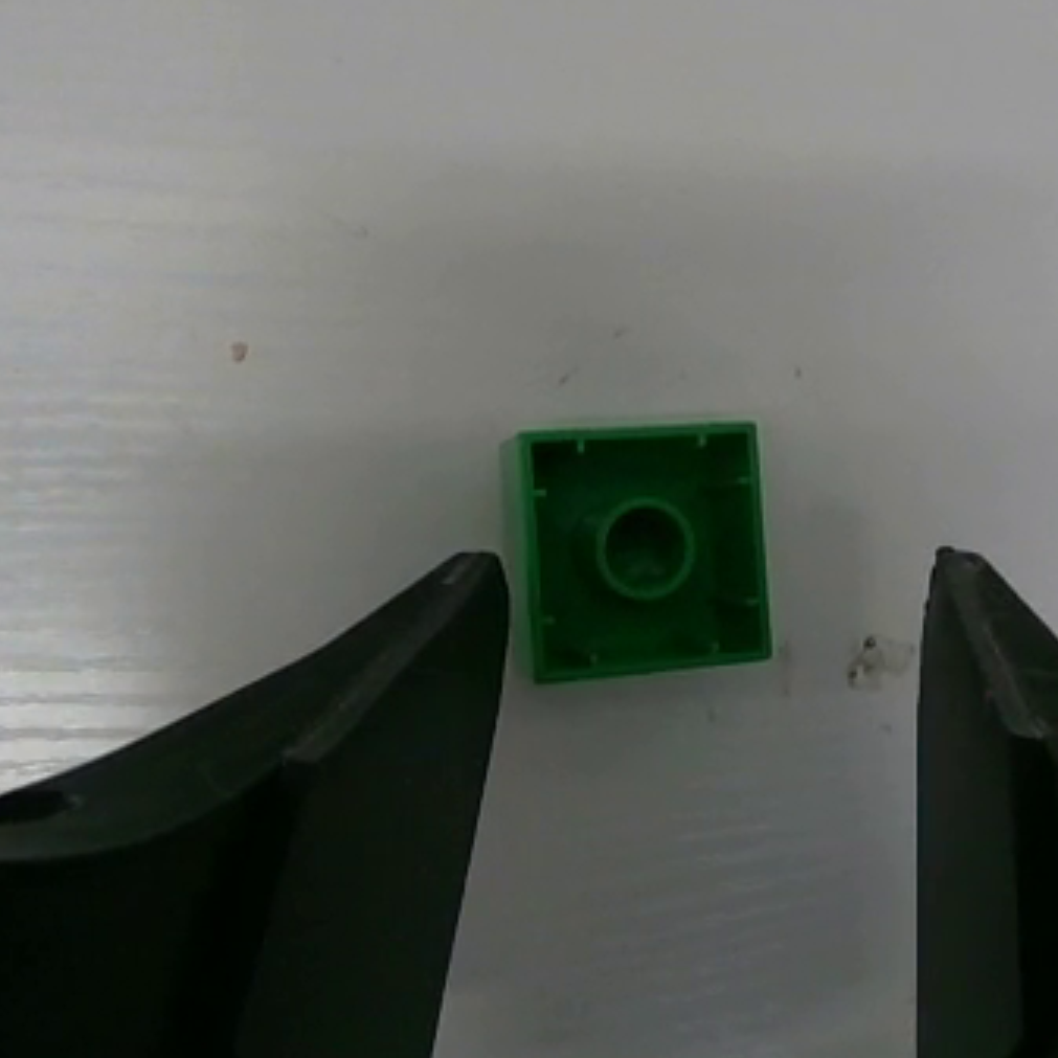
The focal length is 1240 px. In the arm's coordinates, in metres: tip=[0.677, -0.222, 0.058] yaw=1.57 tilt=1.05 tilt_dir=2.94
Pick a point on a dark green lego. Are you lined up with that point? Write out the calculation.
Dark green lego: pixel (638, 547)
Where the gripper would land if lowered vertically: (632, 590)
Offset right in the picture ≈ 0.001 m
Offset up in the picture ≈ 0.005 m
Picture right, in the arm's axes = (cos(yaw), sin(yaw)) = (cos(1.57), sin(1.57)) = (0.001, 1.000)
Picture up, in the arm's axes = (-sin(yaw), cos(yaw)) = (-1.000, 0.001)
Move = offset right × picture right + offset up × picture up = 0.001 × (0.001, 1.000) + 0.005 × (-1.000, 0.001) = (-0.005, 0.001) m
Target = tip + move = (0.677, -0.222) + (-0.005, 0.001) = (0.672, -0.221) m
Length of the move = √((-0.005)² + 0.001²) = 0.005 m
Lined up (within 0.02 m)? 0.005 < 0.02, so yes
